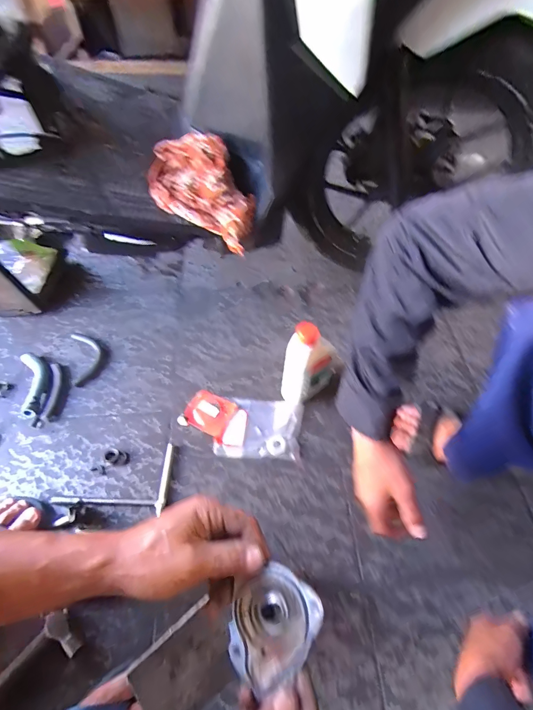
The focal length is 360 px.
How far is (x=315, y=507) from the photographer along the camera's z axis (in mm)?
577

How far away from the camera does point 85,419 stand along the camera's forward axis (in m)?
0.659

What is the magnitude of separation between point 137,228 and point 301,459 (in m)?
0.452

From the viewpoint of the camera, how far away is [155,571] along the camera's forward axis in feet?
0.910

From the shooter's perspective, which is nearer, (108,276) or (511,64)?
(511,64)

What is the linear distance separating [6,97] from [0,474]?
673 mm

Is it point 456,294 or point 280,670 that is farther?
point 456,294

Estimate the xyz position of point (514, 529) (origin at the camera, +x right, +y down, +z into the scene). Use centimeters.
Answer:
(39.9, 28.2, 57.5)

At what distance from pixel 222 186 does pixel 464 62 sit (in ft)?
1.211

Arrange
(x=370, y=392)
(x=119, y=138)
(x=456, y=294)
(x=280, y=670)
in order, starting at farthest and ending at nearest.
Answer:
(x=119, y=138), (x=370, y=392), (x=456, y=294), (x=280, y=670)

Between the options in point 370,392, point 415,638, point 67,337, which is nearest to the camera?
point 370,392

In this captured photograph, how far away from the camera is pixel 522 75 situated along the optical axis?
20.17 inches

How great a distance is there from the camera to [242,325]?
2.539 ft

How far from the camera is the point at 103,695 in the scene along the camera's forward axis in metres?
0.423

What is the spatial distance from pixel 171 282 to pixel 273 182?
1.424 feet

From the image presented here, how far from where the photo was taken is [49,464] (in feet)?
1.998

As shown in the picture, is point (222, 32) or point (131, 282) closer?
point (222, 32)

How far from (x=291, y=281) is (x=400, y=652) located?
72.1 centimetres

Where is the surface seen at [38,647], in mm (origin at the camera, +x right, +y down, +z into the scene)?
(-293, 376, 459)

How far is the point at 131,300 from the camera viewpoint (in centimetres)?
82.2

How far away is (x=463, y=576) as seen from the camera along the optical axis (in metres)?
0.535

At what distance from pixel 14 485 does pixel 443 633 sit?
687 millimetres

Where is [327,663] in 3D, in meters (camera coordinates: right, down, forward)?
(0.081, 0.407, 0.470)
